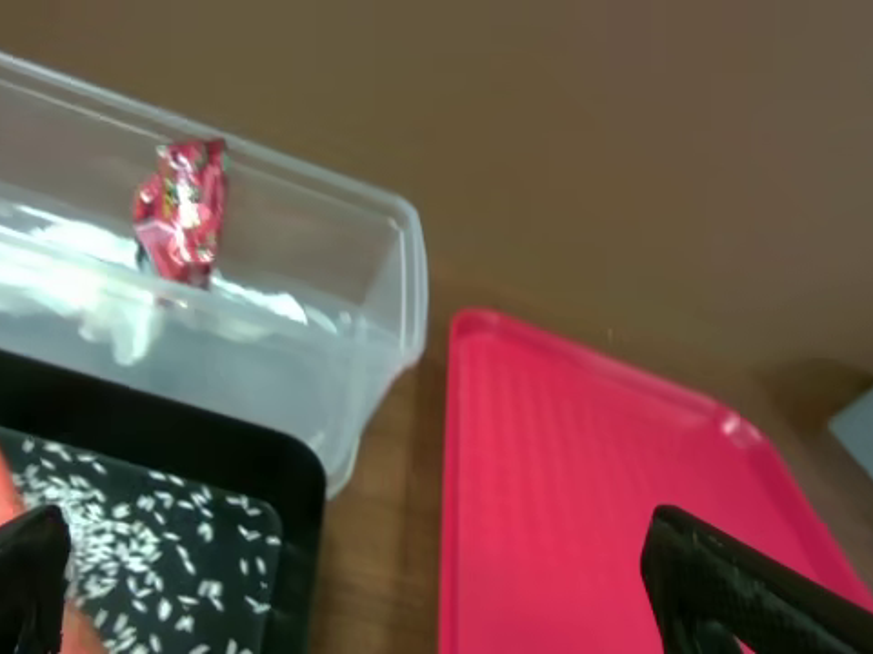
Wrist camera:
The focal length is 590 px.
Q1. how far forward along the approach axis is the red candy wrapper relative to the finger tips
A1. 29.5 cm more.

Q2. By how much, and which way, is the red candy wrapper off to the side of the gripper?
A2. For the red candy wrapper: 11.7 cm left.

